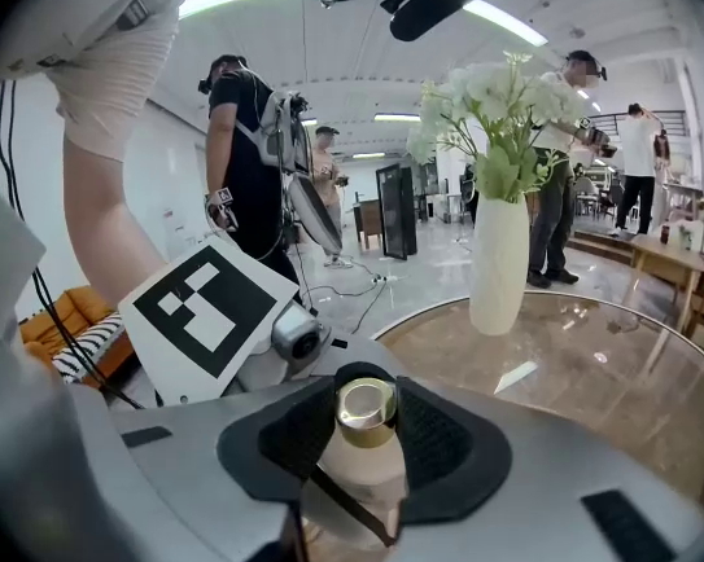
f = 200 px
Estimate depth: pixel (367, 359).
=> 0.15 m.
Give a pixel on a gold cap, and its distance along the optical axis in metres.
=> (367, 409), 0.10 m
